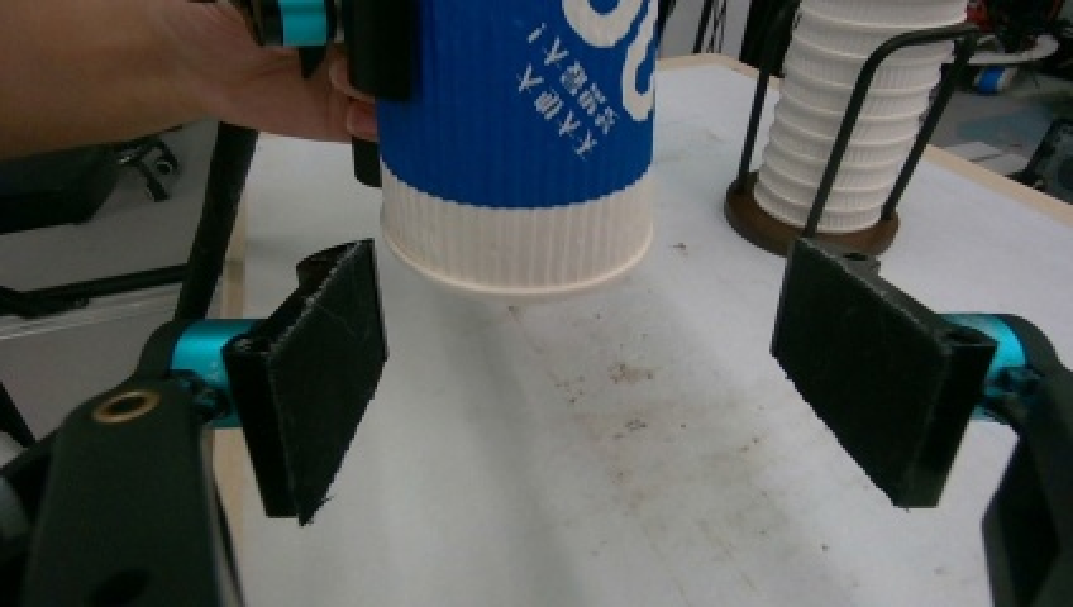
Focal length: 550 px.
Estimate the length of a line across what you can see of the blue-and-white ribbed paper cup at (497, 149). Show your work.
Physical size ≈ 6.3 cm
Opposite edges: (380, 149), (651, 149)
Size in pixels = 651 - 380 = 271 px
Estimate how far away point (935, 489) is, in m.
0.08
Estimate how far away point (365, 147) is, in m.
0.21
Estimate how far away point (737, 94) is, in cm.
54.9
